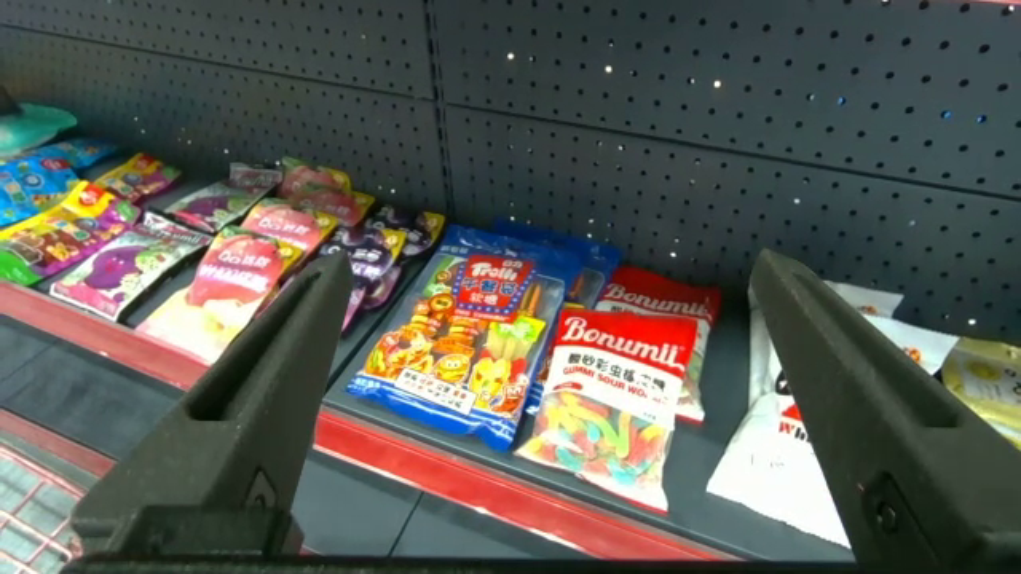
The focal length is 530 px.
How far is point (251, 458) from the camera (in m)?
0.077
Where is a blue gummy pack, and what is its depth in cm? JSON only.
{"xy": [452, 364], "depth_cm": 47.6}
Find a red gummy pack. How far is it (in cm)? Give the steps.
Location: (622, 353)
Edges: (544, 391), (673, 414)
Apparent span = √((673 − 544)² + (414 − 391)²) = 131 px
Physical span ≈ 11.0 cm
Depth = focal length × physical span ÷ apparent span = 530 × 11.0 ÷ 131 = 44.5 cm
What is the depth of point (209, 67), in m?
0.686
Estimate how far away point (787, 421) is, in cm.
42.3
